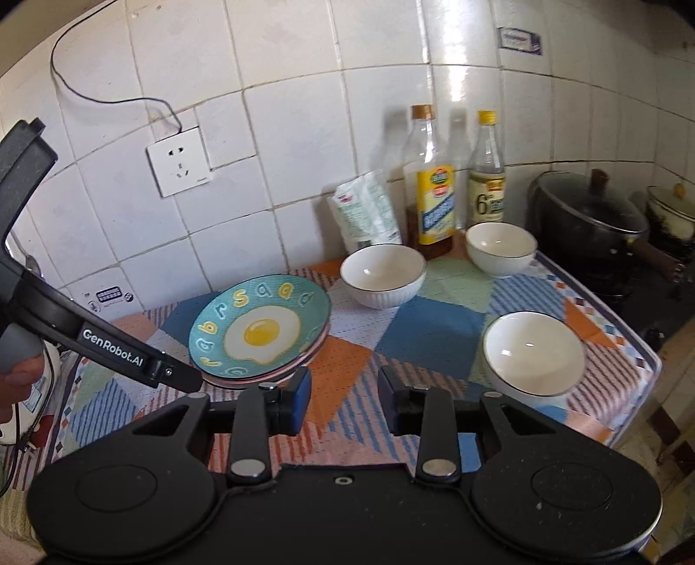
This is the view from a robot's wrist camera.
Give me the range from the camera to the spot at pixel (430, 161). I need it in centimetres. Approx. 46 centimetres.
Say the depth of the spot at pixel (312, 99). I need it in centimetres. Approx. 42 centimetres.
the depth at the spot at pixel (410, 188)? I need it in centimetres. Approx. 50 centimetres.
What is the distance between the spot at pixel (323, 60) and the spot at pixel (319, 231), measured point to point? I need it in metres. Approx. 0.30 metres.
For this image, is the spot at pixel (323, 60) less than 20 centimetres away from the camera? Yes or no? No.
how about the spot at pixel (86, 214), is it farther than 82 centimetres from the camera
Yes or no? No.
